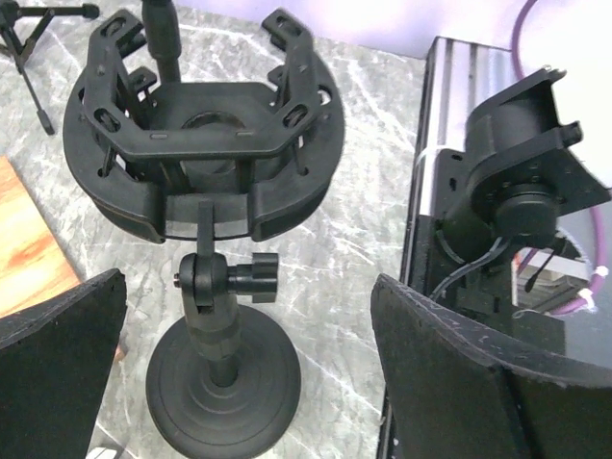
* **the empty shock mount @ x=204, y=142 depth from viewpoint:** 0.13 m
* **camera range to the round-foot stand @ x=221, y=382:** 0.27 m
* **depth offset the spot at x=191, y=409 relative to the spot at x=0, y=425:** 0.20 m
